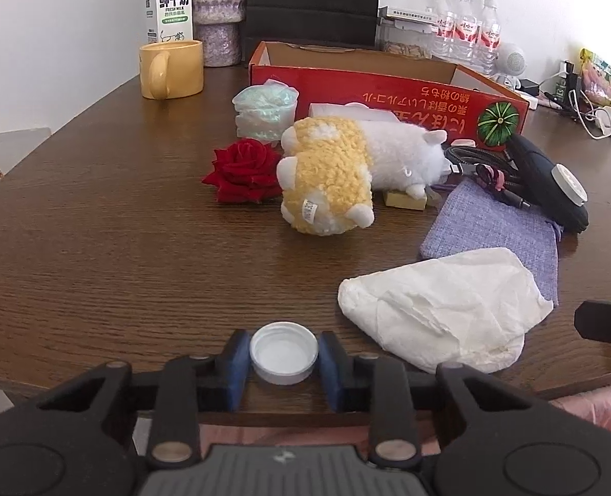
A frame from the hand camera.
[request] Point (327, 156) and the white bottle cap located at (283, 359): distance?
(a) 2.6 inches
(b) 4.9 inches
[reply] b
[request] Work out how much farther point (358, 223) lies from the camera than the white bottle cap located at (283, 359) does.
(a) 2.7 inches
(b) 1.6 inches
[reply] a
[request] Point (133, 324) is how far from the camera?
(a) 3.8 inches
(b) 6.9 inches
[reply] b
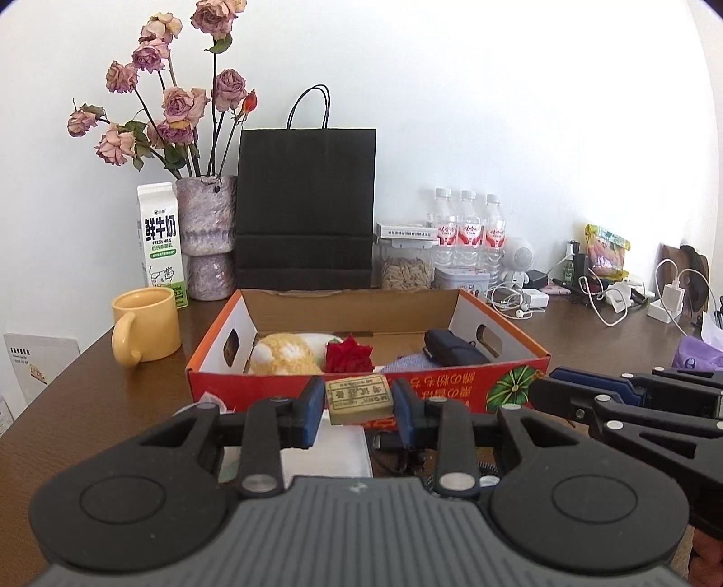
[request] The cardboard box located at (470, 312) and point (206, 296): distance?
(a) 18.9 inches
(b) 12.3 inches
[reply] a
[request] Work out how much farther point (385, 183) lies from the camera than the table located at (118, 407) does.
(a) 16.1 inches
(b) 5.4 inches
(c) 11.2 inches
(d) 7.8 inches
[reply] a
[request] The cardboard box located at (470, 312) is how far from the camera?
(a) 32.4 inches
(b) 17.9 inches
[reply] b
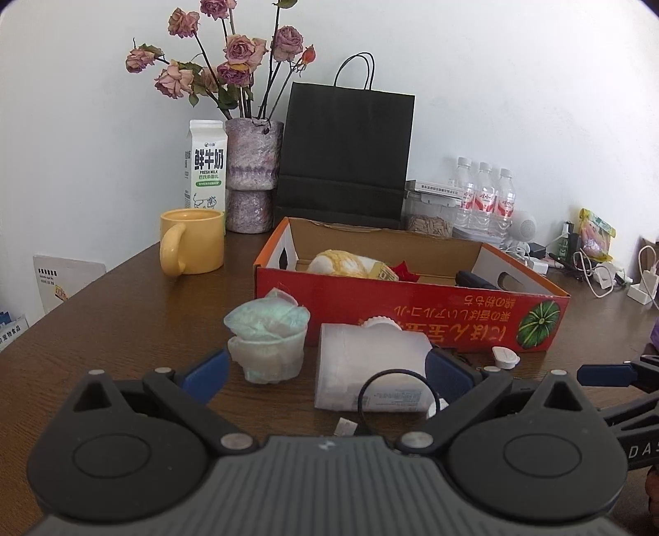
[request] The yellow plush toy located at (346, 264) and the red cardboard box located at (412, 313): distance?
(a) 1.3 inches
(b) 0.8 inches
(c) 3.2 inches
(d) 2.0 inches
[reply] c
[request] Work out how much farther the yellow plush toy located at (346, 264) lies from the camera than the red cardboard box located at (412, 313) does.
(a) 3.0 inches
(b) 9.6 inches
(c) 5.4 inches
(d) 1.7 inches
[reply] d
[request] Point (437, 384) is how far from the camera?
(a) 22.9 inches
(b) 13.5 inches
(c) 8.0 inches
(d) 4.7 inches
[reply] d
